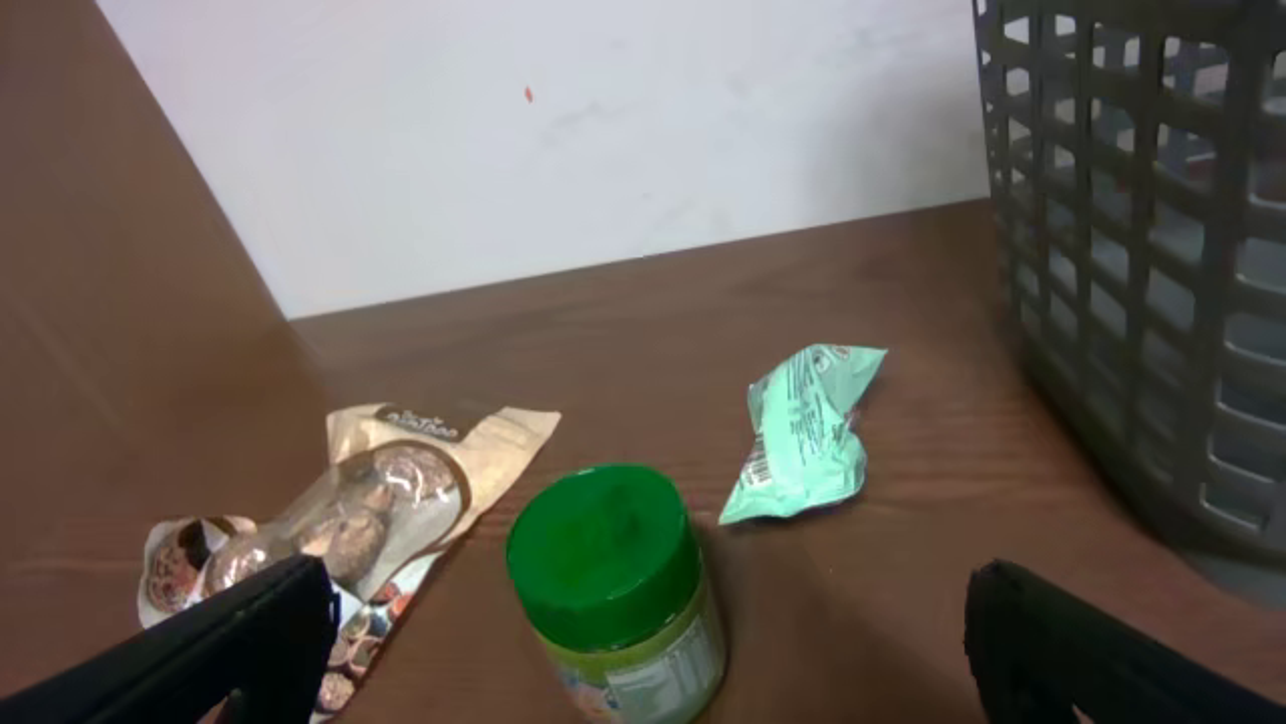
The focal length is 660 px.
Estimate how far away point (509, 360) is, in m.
0.531
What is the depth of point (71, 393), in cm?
51.3
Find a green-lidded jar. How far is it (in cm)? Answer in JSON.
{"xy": [605, 552], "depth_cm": 22.1}
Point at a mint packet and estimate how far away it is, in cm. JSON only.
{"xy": [806, 463], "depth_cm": 29.3}
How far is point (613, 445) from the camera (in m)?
0.403
